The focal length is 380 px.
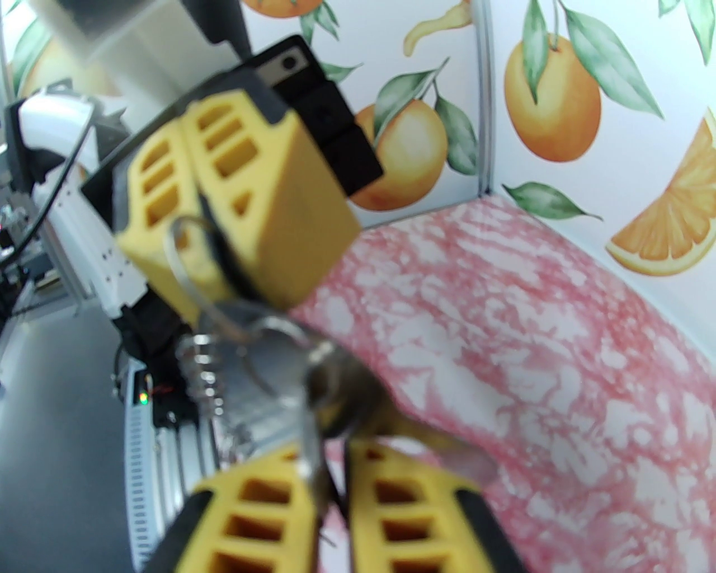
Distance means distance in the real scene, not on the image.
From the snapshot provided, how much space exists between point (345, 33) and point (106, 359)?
74.4 centimetres

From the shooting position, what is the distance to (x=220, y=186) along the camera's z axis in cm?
6.9

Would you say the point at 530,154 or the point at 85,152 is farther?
the point at 530,154

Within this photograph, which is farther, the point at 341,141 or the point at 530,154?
the point at 530,154

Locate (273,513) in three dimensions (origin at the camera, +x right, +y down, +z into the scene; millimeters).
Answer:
(-11, 44, 55)

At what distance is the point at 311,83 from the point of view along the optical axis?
12.6cm

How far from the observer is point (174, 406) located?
443 mm

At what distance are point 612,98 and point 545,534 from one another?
0.652 meters

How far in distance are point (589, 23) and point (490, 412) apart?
2.146 feet

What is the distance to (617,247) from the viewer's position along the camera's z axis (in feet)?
1.779

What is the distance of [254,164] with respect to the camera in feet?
0.227

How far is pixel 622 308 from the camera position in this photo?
0.469 meters

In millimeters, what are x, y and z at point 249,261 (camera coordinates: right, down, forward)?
(-14, -1, 60)

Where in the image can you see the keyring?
(177, 268)

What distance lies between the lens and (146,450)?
394 mm

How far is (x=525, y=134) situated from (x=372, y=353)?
1.942ft

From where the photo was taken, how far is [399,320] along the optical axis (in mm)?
540

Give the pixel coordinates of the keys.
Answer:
[268, 358]

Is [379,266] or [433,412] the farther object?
[379,266]
